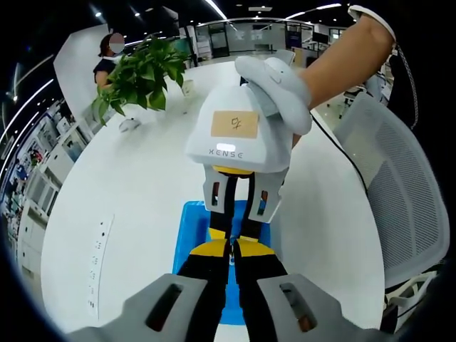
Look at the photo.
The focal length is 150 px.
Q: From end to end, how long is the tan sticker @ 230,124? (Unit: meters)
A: Around 0.024 meters long.
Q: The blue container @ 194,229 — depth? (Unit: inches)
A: Roughly 8.7 inches.
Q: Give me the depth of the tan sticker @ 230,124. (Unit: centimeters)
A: Maybe 7.7 centimeters.
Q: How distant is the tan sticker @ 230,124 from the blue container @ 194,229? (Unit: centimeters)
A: It's about 19.5 centimeters.
